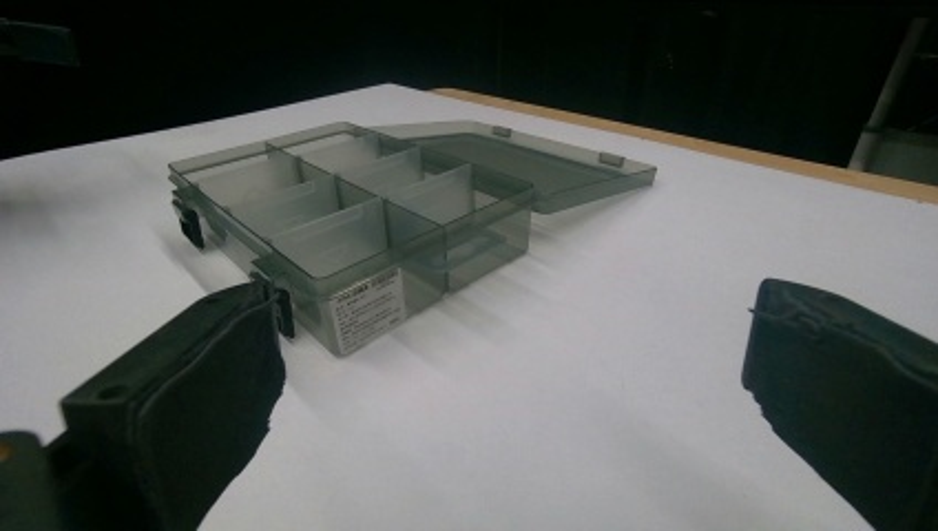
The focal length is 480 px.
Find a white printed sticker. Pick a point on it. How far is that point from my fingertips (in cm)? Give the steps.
Where the fingertips would meet: pixel (506, 293), depth ≈ 11.2 cm
White printed sticker: pixel (366, 306), depth ≈ 20.4 cm
Forward = object depth - fingertip depth = 20.4 - 11.2 = 9.2 cm
Right of the fingertips ≈ -5.2 cm
Down from the fingertips ≈ 1.1 cm
Distance = sqrt(forward^2 + right^2 + down^2) = sqrt(9.2^2 + (-5.2)^2 + 1.1^2) = 10.6 cm
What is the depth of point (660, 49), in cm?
133.0
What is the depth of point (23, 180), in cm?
39.8
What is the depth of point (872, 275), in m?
0.253
